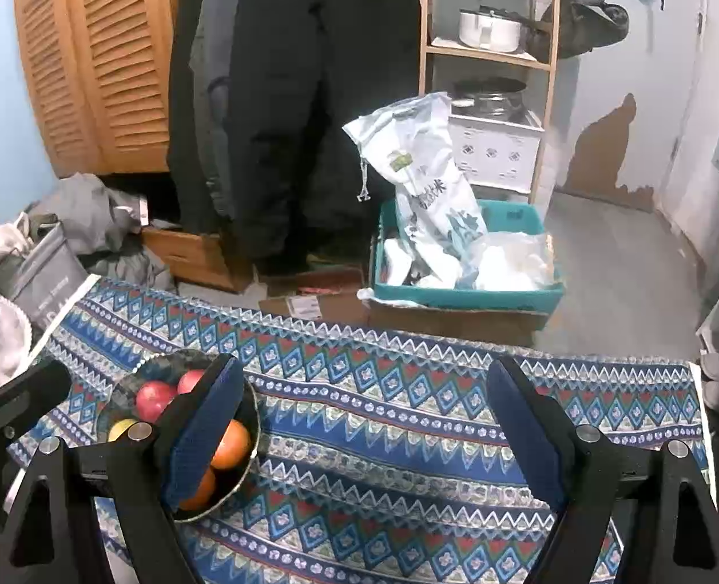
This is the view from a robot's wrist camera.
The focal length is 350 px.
### Who's closer to the camera, the spot at (x=287, y=94) or the spot at (x=638, y=271)?
The spot at (x=287, y=94)

### What's the difference between how far the spot at (x=262, y=274) is and how far the spot at (x=170, y=4) is from the camera? (Unit: cm) Roughly is fine.
57 cm

### Camera distance of the spot at (x=634, y=67)? (Unit: cm) Roughly is fine.
94 cm

### Could you estimate how far the spot at (x=176, y=114) is from the camera? (Unit: cm) Roughly is fine.
59 cm

### Estimate the camera's range to the spot at (x=443, y=2). (Unit: cm) Roughly is fine.
70 cm

